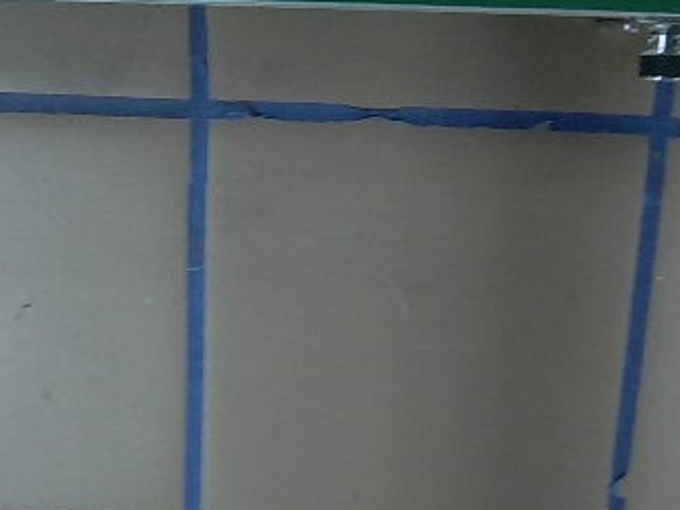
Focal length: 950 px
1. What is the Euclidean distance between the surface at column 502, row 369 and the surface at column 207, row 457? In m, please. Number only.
0.174
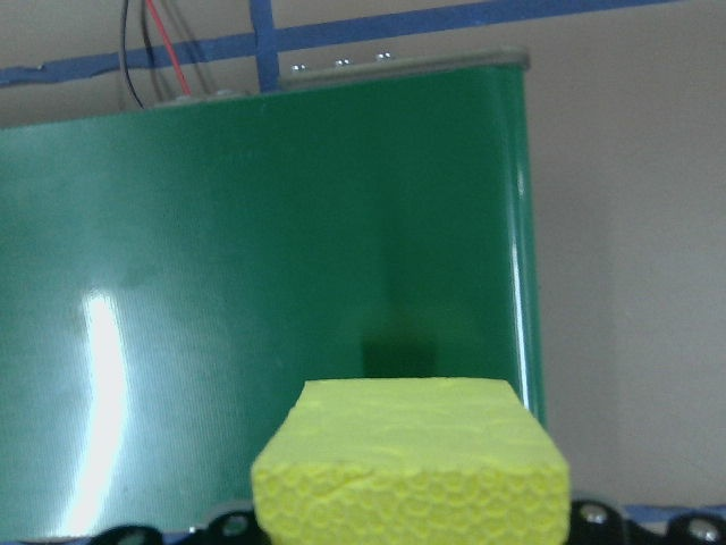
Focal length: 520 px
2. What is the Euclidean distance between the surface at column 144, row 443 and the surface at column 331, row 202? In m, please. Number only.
0.112
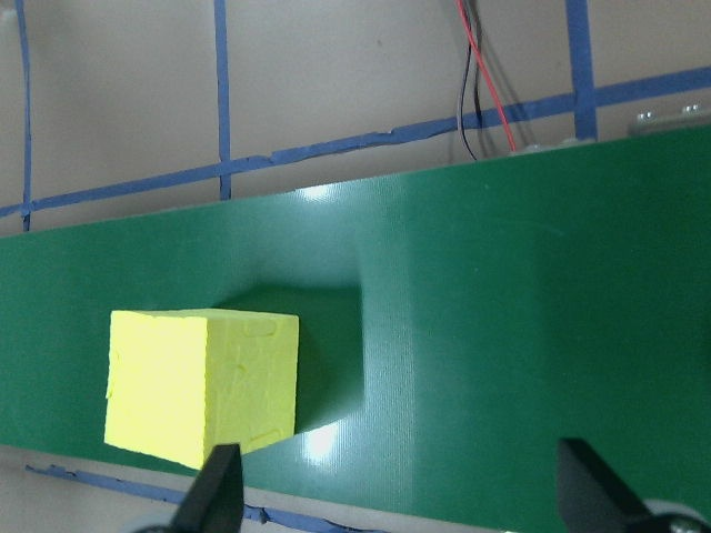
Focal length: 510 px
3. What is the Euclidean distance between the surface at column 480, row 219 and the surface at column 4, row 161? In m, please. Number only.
0.504
